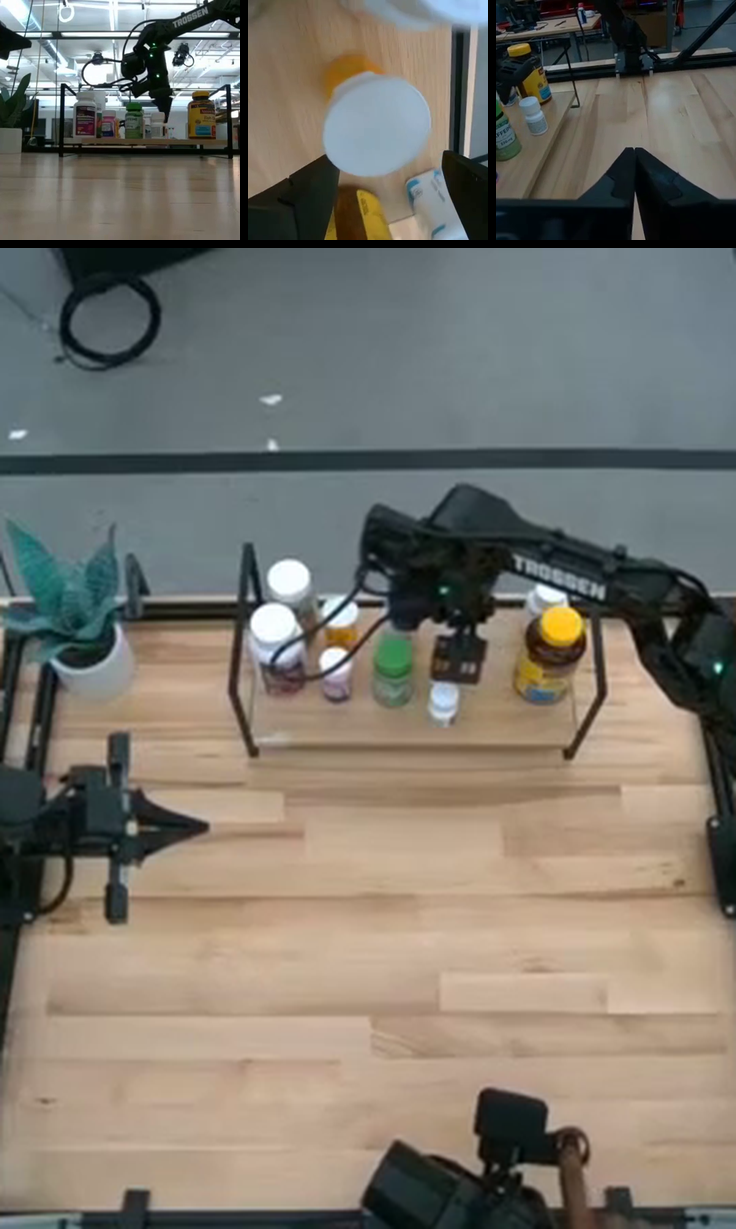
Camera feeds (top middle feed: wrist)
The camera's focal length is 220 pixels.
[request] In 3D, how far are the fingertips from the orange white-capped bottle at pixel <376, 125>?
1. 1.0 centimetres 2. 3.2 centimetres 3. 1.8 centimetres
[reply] 2. 3.2 centimetres
